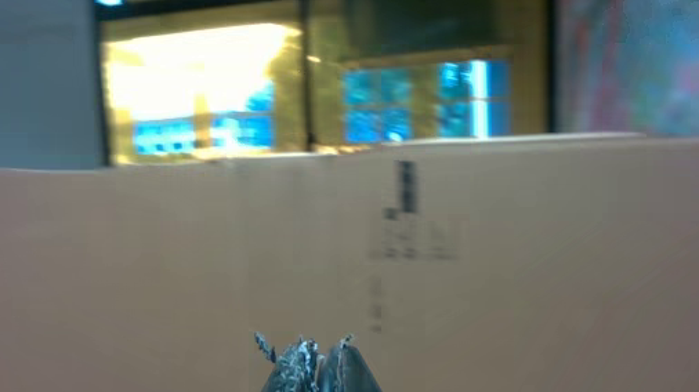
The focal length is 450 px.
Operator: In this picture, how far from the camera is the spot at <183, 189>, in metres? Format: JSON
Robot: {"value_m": 0.613}
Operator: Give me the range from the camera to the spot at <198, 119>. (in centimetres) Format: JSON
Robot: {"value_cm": 277.7}
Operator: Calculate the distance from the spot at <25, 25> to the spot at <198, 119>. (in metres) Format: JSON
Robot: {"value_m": 1.308}
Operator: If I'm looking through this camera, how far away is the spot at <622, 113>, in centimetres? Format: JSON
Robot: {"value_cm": 176.5}
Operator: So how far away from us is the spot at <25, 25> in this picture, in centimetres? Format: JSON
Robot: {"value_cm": 148.3}
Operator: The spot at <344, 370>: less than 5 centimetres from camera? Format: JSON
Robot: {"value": false}
